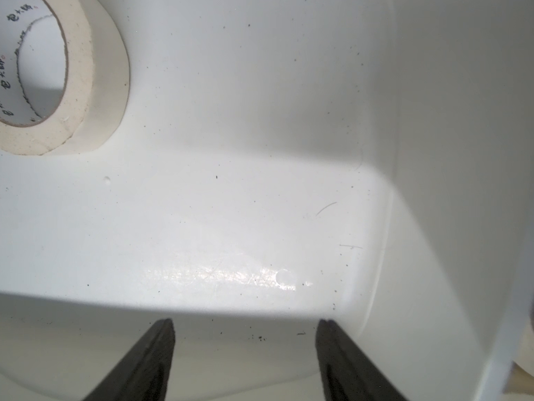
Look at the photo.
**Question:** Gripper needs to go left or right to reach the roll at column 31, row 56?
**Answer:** left

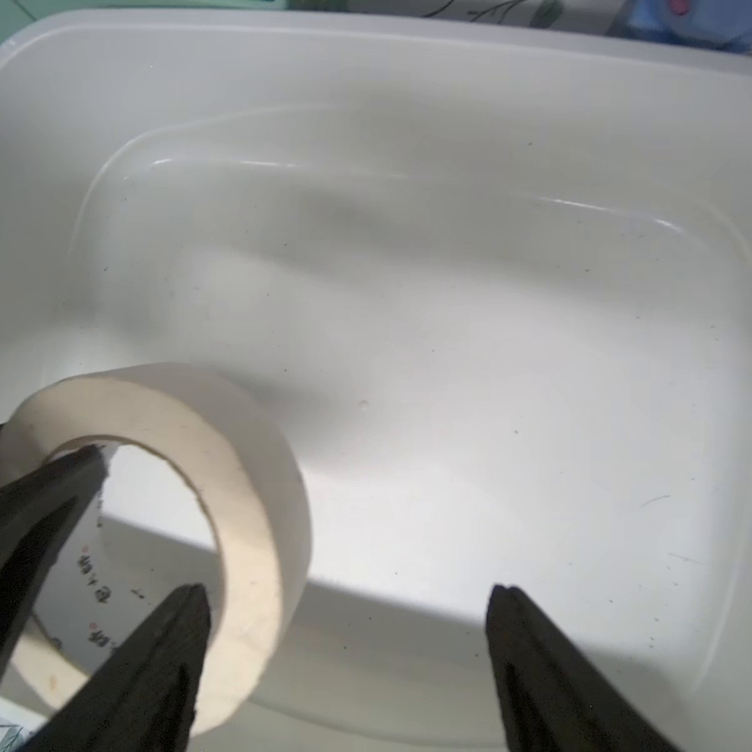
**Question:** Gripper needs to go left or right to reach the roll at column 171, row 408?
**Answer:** left

